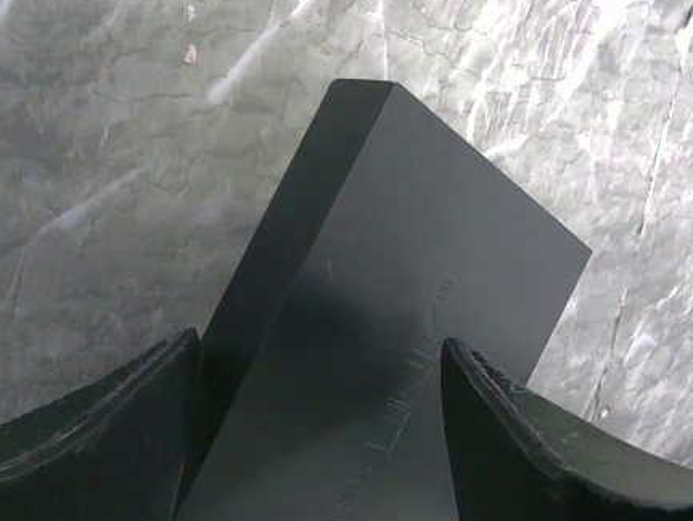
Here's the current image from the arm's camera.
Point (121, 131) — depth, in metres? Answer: 0.135 m
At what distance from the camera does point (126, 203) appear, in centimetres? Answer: 14.0 cm
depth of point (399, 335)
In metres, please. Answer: 0.160 m
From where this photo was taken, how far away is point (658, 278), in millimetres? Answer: 280 mm
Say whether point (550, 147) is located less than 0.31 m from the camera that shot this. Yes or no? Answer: yes
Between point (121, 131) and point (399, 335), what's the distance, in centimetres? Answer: 8.2 cm
